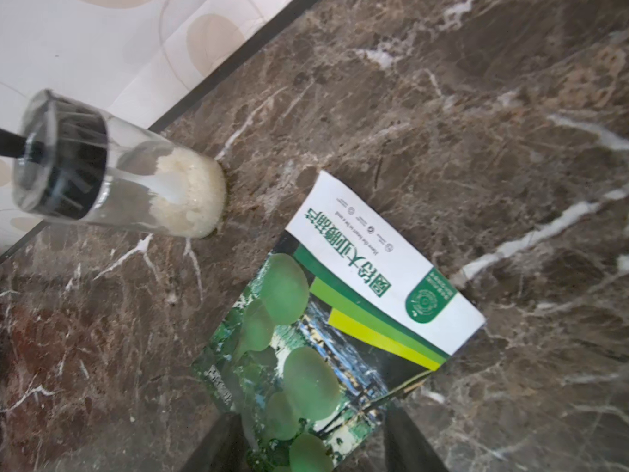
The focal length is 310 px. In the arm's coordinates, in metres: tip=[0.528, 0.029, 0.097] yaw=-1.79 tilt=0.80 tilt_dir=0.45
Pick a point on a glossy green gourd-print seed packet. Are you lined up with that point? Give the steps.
Glossy green gourd-print seed packet: at (346, 319)
Spot straight below the gripper: (396, 373)
Gap right in the image ~ -0.027 m
Gap up in the image ~ 0.025 m
Image right, in the arm's axes = (cos(yaw), sin(yaw)) = (cos(-1.79), sin(-1.79)) = (-0.217, -0.976)
Image up, in the arm's axes = (-sin(yaw), cos(yaw)) = (0.976, -0.217)
Move = gap right * image right + gap up * image up = -0.027 * (-0.217, -0.976) + 0.025 * (0.976, -0.217) = (0.030, 0.021) m
New position = tip + move = (0.528, 0.029) + (0.030, 0.021) = (0.558, 0.050) m
Length of the move = sqrt(0.030**2 + 0.021**2) = 0.037 m
Lined up (within 0.02 m)? 0.037 >= 0.02, so no
